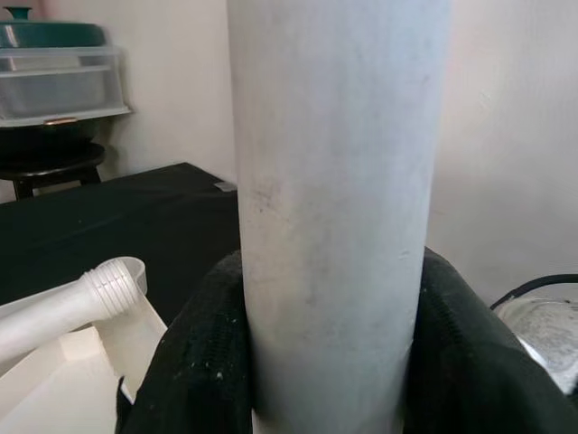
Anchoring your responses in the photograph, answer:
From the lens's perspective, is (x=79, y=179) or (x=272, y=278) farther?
(x=79, y=179)

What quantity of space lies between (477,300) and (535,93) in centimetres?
36.9

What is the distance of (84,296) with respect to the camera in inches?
13.41

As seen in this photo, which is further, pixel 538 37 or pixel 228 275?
pixel 538 37

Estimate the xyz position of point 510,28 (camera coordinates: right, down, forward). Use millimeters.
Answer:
(208, -182, 341)

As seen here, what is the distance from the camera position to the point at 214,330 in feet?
0.199

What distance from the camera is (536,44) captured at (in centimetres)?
33.3

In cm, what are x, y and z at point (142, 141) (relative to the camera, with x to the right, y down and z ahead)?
(-37.3, -19.2, 89.5)

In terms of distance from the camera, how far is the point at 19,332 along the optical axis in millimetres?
321

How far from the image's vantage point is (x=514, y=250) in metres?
0.402

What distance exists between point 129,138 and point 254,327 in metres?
0.983

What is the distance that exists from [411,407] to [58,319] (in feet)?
1.195

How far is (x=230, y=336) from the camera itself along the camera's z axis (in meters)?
0.062

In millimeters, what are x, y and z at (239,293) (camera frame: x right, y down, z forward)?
(-10, 14, 69)

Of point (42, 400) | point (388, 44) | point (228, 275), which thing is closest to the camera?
point (388, 44)

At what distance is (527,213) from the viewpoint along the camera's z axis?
1.254ft

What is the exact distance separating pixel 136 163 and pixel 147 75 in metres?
0.236

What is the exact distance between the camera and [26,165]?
85.3 centimetres

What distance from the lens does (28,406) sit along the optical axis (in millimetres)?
280

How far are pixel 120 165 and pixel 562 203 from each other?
99.6 centimetres

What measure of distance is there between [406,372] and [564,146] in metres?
0.376

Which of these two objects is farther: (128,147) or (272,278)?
(128,147)

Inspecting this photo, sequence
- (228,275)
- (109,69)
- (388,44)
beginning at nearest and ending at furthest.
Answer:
(388,44), (228,275), (109,69)
